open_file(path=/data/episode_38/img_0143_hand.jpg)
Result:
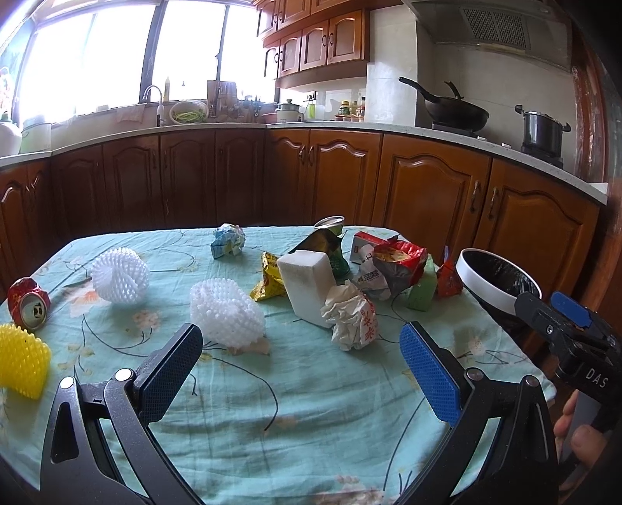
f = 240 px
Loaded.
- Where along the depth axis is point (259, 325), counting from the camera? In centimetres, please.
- 22.3 cm
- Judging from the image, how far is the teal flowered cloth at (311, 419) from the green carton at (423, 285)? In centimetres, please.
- 21.1 cm
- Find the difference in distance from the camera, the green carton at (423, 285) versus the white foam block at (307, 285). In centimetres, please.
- 4.3 cm
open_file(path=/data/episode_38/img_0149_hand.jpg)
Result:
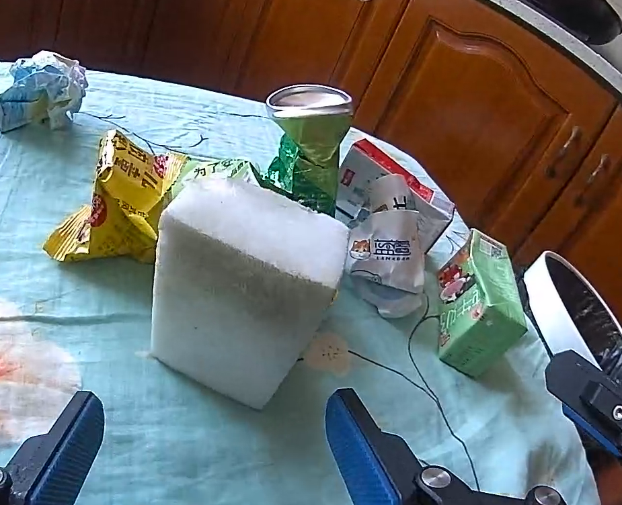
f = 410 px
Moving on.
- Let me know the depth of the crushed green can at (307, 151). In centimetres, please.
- 20.5 cm
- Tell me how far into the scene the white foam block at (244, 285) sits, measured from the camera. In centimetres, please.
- 10.4 cm
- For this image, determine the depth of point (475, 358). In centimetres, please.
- 22.3 cm
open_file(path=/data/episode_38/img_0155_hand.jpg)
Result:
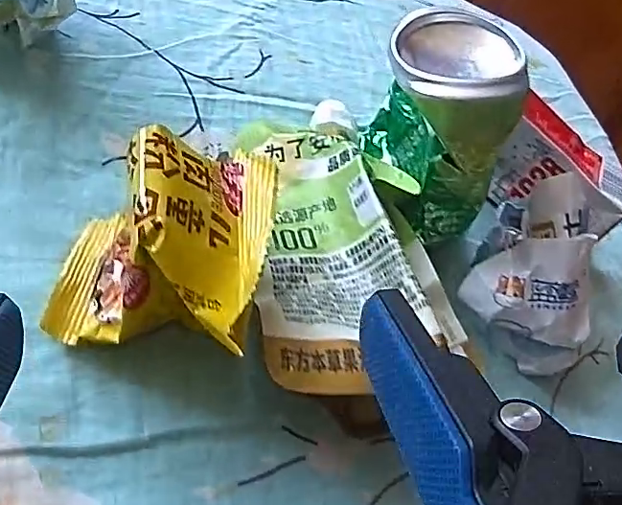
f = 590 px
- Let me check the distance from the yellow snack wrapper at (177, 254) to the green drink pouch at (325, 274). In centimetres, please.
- 5.7 cm
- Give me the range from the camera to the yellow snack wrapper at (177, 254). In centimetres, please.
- 13.9 cm
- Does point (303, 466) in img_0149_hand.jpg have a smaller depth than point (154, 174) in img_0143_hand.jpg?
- yes
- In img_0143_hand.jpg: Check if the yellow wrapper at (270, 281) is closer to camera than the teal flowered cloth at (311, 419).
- no
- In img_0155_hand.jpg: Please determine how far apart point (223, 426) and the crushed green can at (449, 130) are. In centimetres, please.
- 11.1 cm
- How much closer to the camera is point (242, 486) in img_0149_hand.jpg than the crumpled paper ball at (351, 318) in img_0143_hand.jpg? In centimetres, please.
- 8.1 cm
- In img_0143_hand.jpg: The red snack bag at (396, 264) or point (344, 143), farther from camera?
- point (344, 143)
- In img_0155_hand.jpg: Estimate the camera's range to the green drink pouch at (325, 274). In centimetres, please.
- 18.3 cm
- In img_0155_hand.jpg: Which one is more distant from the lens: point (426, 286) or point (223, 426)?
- point (426, 286)
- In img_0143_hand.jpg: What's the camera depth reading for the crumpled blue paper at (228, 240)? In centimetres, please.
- 36.8 cm
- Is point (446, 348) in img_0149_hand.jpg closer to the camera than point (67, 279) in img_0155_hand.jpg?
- no
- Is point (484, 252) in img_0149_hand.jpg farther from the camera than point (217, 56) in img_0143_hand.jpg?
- no
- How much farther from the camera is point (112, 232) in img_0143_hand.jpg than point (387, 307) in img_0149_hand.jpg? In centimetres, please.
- 87.2 cm
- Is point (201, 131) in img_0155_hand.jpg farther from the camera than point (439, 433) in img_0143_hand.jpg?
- yes
